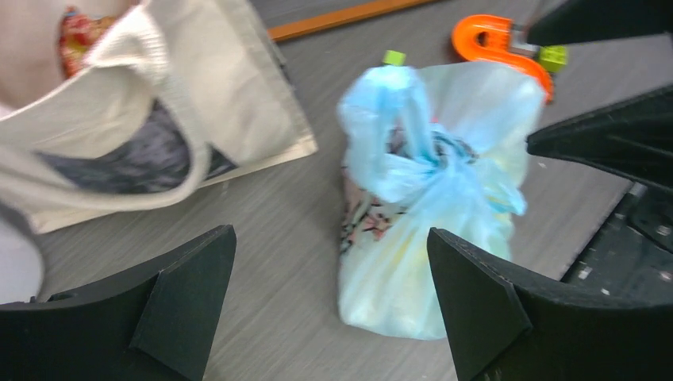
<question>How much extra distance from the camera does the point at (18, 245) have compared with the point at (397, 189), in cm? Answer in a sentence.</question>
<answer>How much farther the point at (18, 245) is than the point at (397, 189) from the camera: 16 centimetres.</answer>
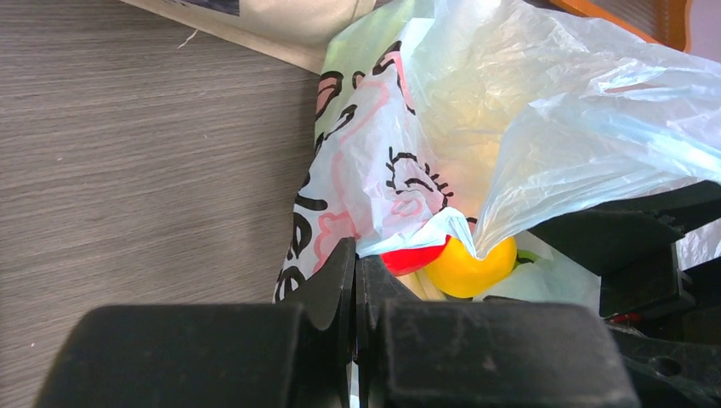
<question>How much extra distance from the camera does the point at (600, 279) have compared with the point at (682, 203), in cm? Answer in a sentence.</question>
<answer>How much farther the point at (600, 279) is than the point at (682, 203) from the camera: 5 centimetres.</answer>
